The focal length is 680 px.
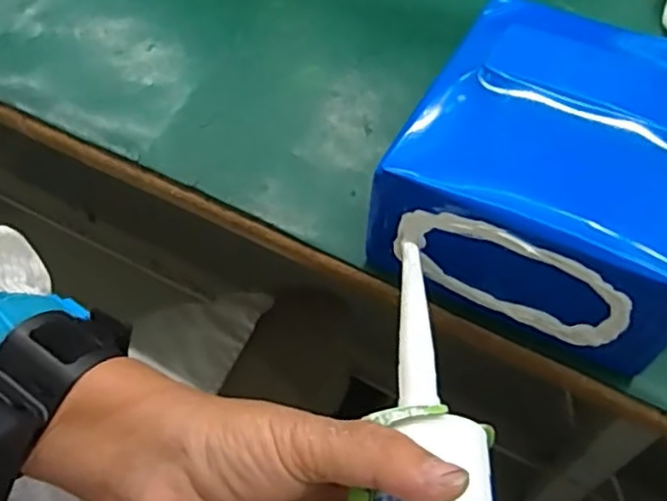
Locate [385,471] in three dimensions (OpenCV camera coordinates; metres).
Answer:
(0.017, 0.071, 0.214)

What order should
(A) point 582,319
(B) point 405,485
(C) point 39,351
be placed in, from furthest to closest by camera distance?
(A) point 582,319
(C) point 39,351
(B) point 405,485

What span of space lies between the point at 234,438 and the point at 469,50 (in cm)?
21.9

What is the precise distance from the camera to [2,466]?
8.84 inches

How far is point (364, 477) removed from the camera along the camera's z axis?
21.8 centimetres

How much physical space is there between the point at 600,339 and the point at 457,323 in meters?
0.068

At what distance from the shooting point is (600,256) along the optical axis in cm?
27.3

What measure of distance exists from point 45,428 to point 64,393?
0.015m

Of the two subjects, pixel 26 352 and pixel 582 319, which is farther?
pixel 582 319

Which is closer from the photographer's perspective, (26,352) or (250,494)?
(250,494)

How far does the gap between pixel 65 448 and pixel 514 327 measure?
0.207 meters

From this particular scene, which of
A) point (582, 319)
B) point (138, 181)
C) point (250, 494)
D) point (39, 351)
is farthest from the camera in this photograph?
point (138, 181)

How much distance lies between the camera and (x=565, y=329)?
31.1 cm

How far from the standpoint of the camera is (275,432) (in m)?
0.235

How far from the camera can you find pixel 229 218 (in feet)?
1.230

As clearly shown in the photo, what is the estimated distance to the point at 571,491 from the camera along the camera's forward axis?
0.813 metres

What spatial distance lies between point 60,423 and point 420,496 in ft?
0.460

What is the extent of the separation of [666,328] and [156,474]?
8.37 inches

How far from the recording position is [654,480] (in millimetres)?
914

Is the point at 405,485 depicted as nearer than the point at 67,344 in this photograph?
Yes

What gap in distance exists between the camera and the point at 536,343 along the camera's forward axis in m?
0.328

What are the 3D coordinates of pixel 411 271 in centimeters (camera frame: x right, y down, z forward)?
(3.5, 1.0, 30.3)

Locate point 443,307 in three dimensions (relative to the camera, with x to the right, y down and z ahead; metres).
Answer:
(0.055, 0.029, 0.340)
